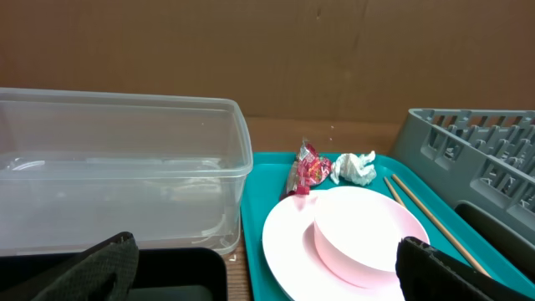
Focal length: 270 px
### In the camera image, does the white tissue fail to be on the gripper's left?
yes

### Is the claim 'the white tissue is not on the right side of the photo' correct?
no

